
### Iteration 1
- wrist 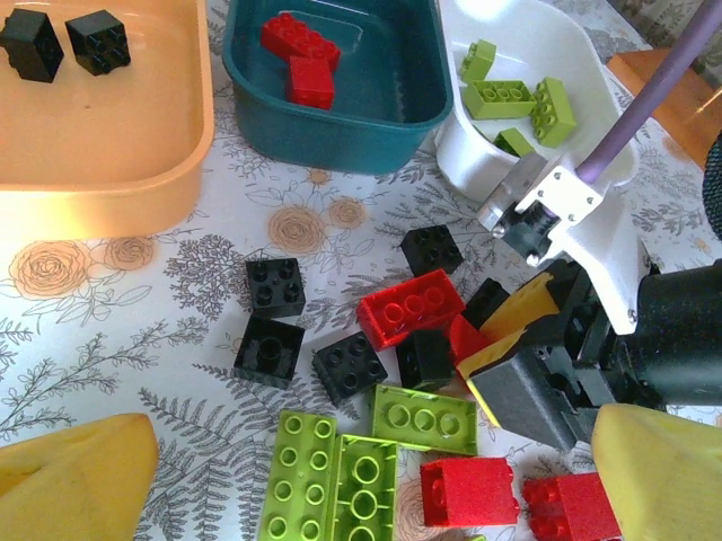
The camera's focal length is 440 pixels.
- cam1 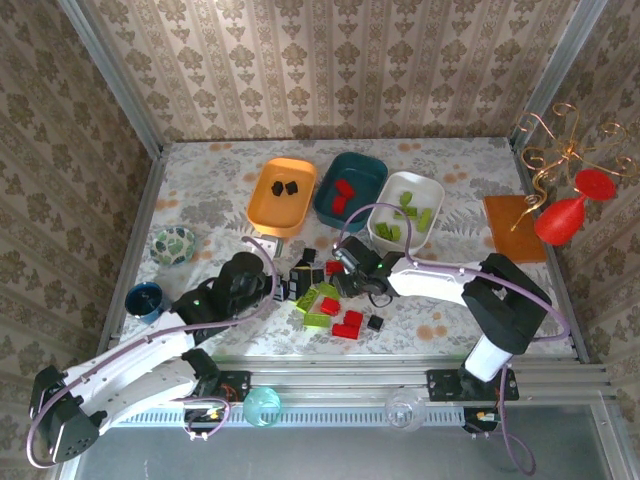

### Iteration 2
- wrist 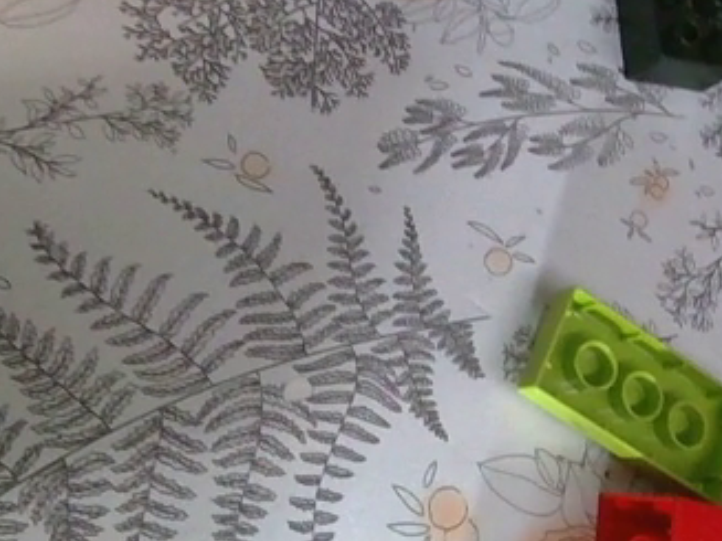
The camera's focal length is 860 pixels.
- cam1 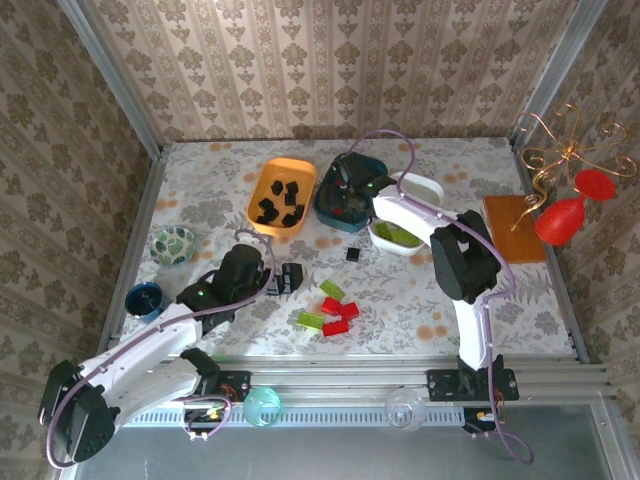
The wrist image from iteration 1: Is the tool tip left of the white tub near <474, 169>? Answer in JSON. {"result": true}
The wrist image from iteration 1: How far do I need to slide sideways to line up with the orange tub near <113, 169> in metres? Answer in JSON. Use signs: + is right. {"right_m": -0.169}
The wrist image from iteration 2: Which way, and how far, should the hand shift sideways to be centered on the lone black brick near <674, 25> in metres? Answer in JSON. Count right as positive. {"right_m": 0.092}
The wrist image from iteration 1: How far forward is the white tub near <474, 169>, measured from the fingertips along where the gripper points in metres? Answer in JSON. {"result_m": 0.263}
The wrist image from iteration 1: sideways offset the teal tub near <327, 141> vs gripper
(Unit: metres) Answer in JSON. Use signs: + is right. {"right_m": -0.028}
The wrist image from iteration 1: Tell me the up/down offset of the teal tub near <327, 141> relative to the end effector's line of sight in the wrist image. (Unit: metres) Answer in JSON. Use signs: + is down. {"down_m": -0.020}
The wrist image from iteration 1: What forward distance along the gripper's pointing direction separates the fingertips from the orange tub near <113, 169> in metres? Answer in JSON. {"result_m": 0.218}
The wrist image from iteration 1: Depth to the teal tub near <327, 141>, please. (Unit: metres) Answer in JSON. {"result_m": 0.304}
